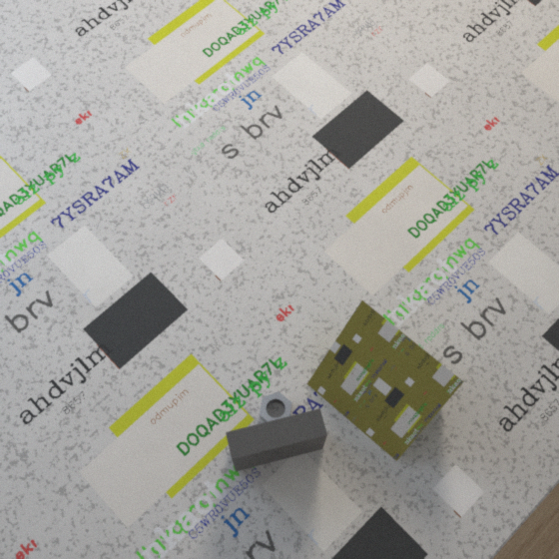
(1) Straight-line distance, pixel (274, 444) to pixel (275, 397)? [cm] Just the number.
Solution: 7
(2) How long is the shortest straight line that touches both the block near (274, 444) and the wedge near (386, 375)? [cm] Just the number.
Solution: 2
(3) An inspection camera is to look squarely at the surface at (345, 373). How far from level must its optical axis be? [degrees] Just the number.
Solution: 36
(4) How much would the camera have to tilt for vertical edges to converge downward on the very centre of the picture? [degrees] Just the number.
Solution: 22
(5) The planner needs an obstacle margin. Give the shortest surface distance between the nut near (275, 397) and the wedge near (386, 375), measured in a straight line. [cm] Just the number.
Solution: 2
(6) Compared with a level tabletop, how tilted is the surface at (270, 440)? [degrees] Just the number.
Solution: 0
